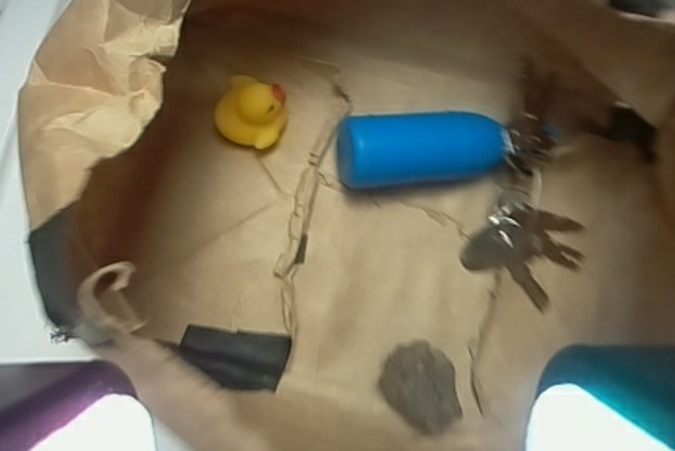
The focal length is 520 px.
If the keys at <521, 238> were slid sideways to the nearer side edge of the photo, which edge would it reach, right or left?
right
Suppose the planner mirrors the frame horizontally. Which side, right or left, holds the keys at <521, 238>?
left
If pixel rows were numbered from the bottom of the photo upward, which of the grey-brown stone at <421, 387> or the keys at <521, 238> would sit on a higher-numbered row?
the keys
